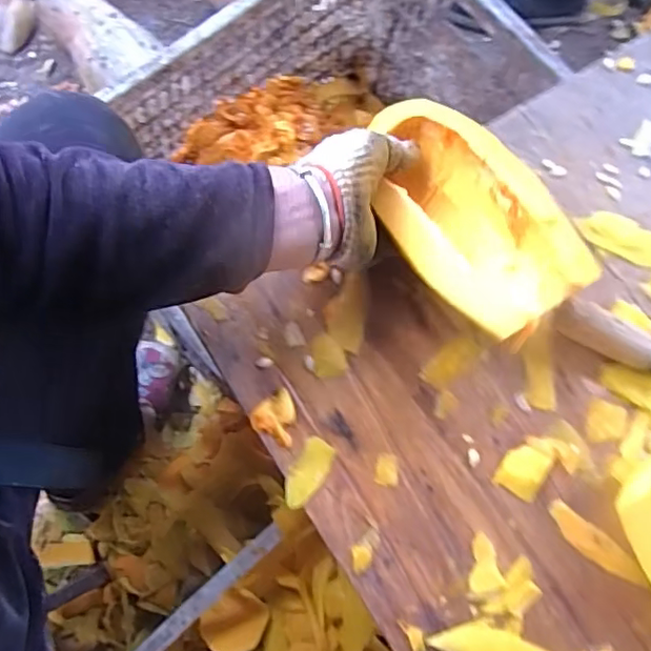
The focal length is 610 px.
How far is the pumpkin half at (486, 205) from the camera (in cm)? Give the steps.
Edges: (389, 105), (545, 318)
Physical size ≈ 20.0 cm
Apparent size = √((545 - 389)² + (318 - 105)²) = 264 px
Distance from the camera = focal length · physical size / apparent size = 610 · 20.0 / 264 = 46.2 cm
